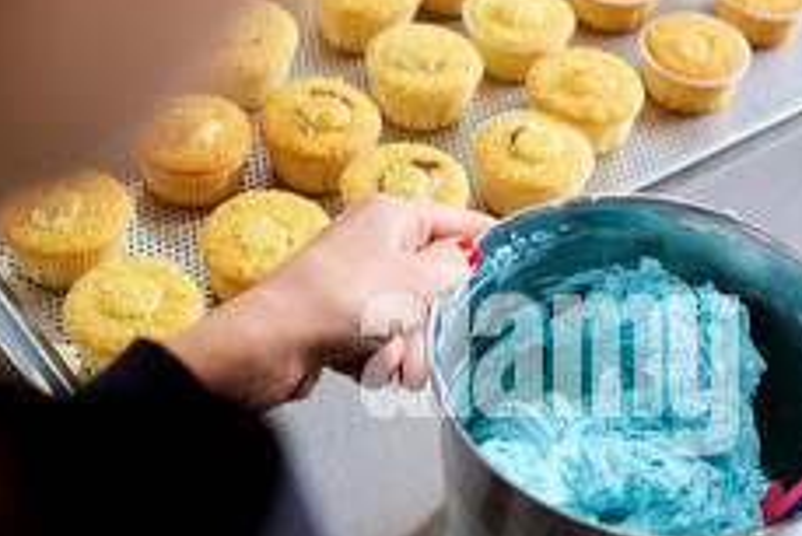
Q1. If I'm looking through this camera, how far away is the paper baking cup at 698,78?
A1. 37.9in

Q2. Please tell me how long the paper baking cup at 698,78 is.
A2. 2.4in

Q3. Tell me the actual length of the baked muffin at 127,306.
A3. 2.7in

